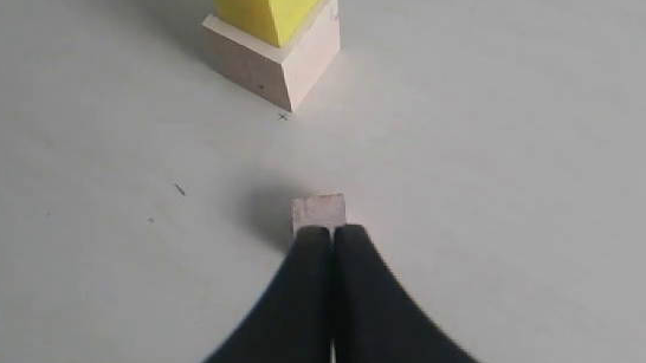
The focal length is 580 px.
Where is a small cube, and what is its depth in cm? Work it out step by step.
Position in the image: (318, 209)
Opposite edges: (291, 215), (345, 212)
Span in the image = √((345 − 291)² + (215 − 212)²) = 54 px
Real span ≈ 4.0 cm
Depth = focal length × real span / span in the image = 580 × 4.0 / 54 = 43.0 cm
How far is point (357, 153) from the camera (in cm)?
49.0
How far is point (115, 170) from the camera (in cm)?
49.6
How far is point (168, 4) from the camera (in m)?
0.581
